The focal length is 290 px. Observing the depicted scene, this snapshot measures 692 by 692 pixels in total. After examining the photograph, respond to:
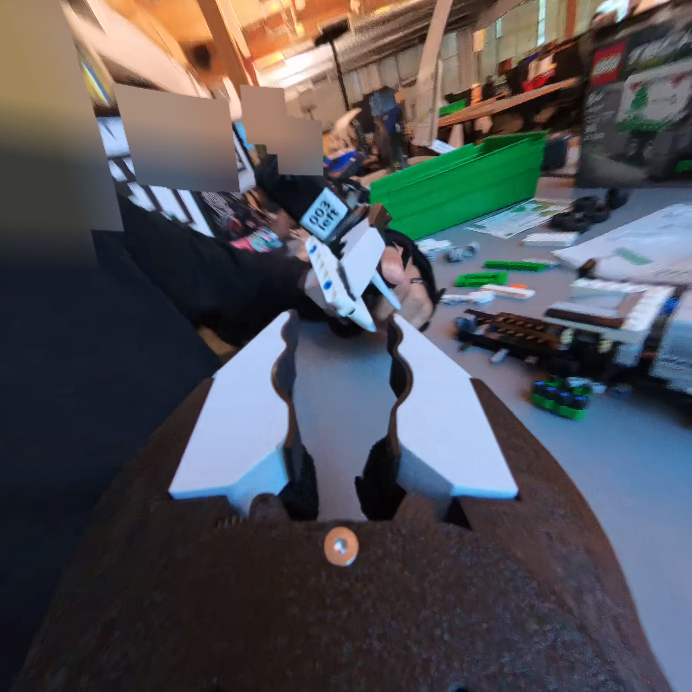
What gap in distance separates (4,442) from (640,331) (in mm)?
372

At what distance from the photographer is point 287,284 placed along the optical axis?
0.413 metres

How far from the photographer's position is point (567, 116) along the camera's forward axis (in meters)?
3.307

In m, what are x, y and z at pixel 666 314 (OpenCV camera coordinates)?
(0.185, -0.018, 0.168)

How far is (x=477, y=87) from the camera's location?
415.4 cm

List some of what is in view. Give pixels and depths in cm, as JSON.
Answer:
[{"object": "green bin", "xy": [457, 187], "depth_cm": 52.0}, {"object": "half-built truck", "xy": [613, 322], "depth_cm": 16.9}, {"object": "table", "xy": [618, 449], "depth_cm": 17.1}]

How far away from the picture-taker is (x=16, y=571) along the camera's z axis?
165 mm

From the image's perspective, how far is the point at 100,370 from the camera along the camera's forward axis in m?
0.235

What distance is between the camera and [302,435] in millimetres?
263

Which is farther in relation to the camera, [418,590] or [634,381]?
[634,381]

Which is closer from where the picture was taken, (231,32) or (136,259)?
(136,259)

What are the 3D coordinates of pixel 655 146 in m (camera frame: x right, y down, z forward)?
(0.427, -0.275, 0.400)

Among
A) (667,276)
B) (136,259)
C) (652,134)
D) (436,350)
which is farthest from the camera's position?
(652,134)

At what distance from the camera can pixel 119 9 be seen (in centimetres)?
331.1

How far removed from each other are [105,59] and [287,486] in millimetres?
4583

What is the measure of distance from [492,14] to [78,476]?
24.901ft

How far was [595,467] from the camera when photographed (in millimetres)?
168

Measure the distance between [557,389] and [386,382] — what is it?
5.27 inches
